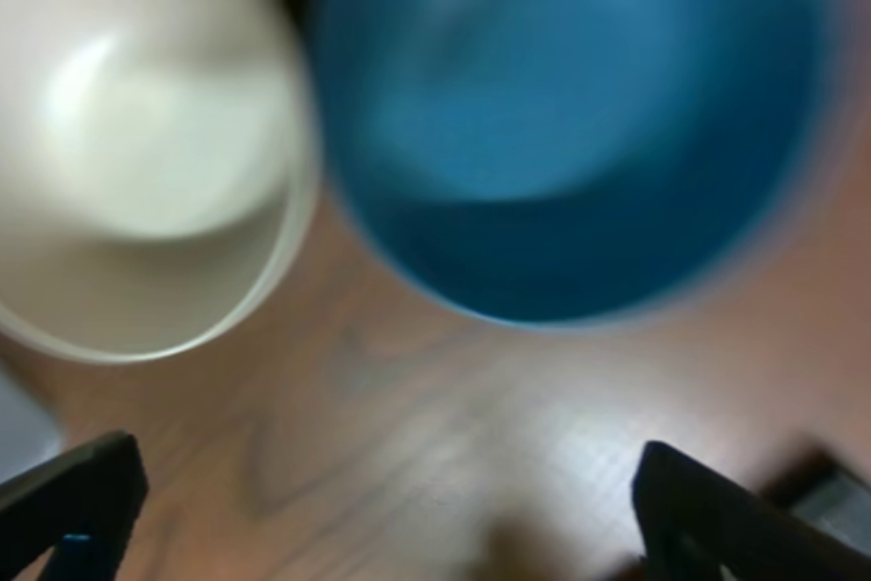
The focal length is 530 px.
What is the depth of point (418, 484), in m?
0.27
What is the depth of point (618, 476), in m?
0.26
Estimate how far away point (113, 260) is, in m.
0.26
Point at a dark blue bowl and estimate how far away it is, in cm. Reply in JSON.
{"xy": [578, 146], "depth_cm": 23.0}
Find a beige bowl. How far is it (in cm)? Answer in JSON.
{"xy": [95, 178], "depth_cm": 26.3}
